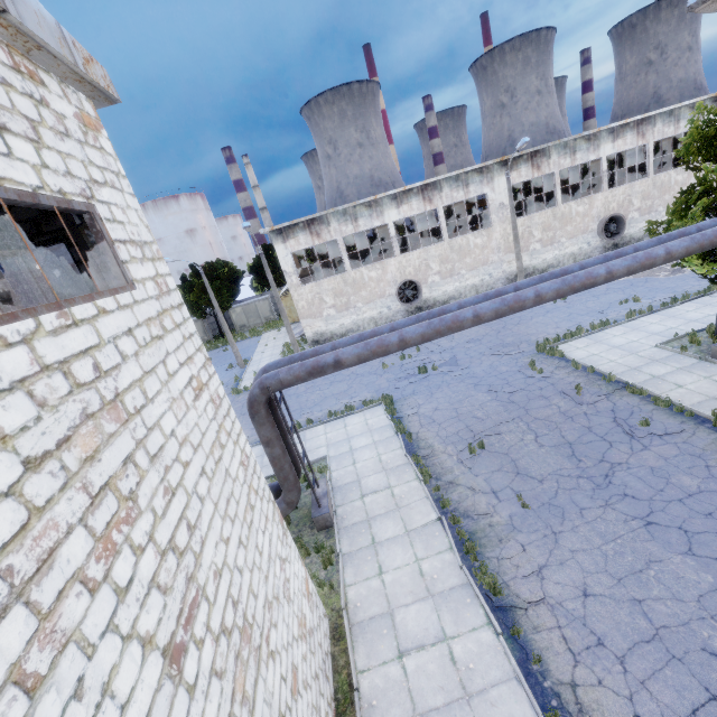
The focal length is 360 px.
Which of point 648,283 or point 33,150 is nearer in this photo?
point 33,150

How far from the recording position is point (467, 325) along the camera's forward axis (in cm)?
1009

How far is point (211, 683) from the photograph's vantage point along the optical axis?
3.54 metres

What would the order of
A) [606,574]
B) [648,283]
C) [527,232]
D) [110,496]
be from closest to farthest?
[110,496] < [606,574] < [648,283] < [527,232]

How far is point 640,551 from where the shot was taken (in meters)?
8.06

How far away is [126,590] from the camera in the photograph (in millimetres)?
2865

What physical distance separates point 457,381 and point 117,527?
16.5m

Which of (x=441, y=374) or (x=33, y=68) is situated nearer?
(x=33, y=68)

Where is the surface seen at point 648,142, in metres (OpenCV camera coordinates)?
(23.28, -17.33, 28.81)

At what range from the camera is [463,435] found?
45.3 feet

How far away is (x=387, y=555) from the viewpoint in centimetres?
984

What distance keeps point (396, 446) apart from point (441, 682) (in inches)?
313

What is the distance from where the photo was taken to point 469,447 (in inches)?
498

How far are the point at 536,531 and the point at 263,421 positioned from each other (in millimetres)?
7745

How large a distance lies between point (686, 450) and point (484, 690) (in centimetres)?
863

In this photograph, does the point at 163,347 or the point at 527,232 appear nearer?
the point at 163,347

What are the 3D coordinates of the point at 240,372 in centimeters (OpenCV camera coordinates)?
(-1001, 119, 3036)

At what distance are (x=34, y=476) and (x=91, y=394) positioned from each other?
93 centimetres

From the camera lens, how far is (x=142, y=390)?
13.1 ft

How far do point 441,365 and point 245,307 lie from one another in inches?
1318

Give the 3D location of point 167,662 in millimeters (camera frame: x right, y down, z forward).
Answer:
(-1628, 2592, 3055)

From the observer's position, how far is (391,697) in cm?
690

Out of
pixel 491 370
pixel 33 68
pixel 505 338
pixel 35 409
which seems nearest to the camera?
pixel 35 409
